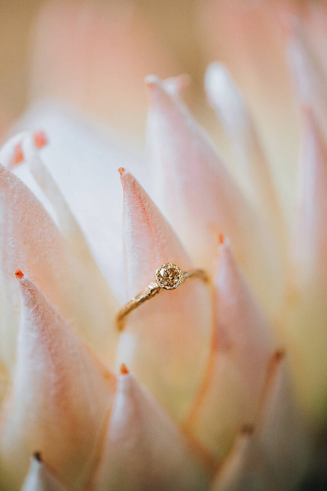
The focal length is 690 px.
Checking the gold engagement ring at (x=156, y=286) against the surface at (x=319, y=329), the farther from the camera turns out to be the surface at (x=319, y=329).
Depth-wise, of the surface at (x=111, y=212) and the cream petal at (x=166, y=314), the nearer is the cream petal at (x=166, y=314).
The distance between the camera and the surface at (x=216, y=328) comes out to 6 in.
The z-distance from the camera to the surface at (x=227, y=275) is 6 in.
